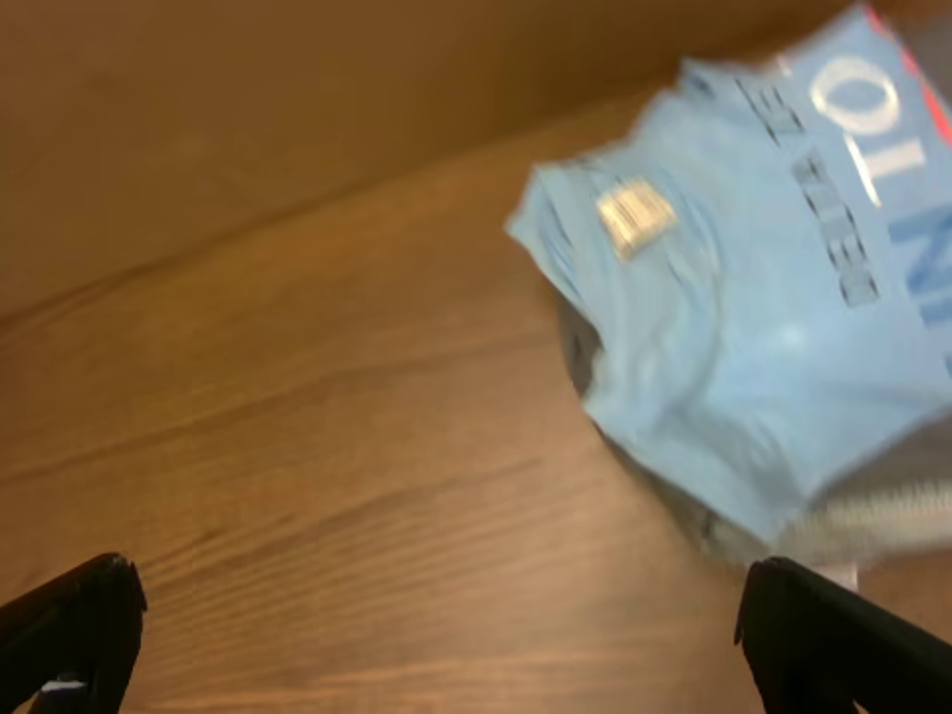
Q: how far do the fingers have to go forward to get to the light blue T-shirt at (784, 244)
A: Roughly 0.231 m
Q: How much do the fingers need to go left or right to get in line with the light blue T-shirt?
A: Right: 0.163 m
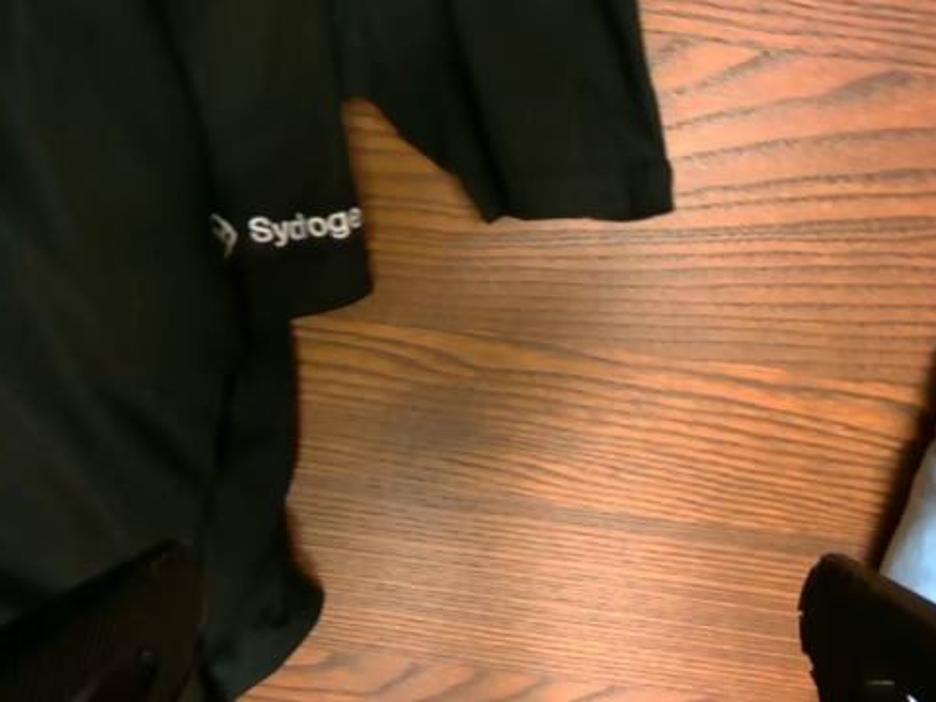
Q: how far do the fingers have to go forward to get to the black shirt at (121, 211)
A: Roughly 0.139 m
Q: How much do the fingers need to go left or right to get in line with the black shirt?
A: Left: 0.129 m
